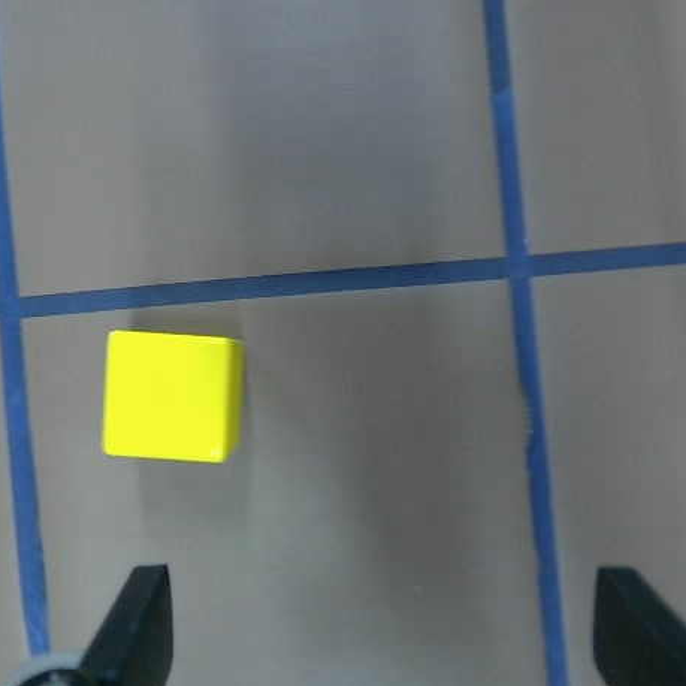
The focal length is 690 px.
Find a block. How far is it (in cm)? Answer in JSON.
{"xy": [171, 398], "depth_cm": 27.2}
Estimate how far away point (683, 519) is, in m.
0.316
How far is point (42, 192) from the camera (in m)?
0.321
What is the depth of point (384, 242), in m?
0.319
